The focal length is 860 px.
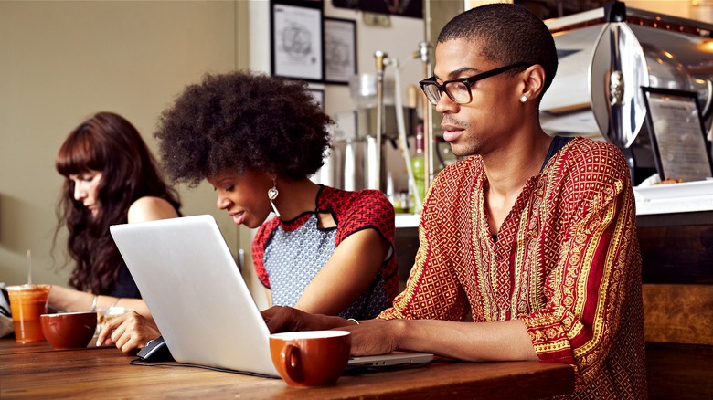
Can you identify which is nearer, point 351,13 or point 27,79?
point 27,79

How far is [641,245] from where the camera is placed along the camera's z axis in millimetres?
2109

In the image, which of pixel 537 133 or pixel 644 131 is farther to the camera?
pixel 644 131

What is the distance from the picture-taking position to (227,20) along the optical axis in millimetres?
4148

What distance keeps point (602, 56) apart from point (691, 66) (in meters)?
0.36

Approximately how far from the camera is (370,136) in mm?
3654

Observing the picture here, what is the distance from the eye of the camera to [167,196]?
8.77 feet

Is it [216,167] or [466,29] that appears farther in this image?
[216,167]

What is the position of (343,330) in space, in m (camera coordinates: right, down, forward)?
(-0.02, 0.18, 1.16)

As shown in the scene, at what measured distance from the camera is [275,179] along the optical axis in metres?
2.02

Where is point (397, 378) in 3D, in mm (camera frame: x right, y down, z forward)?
(48, 211, 1012)

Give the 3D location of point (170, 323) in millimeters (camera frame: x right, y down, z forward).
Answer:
(-272, 181, 1252)

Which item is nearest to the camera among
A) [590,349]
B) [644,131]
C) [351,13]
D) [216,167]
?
[590,349]

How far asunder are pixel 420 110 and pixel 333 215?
1.97 m

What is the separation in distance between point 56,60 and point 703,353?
2.88 metres

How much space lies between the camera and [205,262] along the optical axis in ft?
3.54

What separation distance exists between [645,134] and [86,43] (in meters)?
2.47

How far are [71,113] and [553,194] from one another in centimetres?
281

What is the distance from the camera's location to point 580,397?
4.46 ft

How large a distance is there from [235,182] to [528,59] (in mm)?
756

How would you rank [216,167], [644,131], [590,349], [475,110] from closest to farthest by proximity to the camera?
[590,349] < [475,110] < [216,167] < [644,131]

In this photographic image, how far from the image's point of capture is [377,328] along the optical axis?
1.19 meters

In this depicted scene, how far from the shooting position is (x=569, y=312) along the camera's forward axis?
4.09 feet
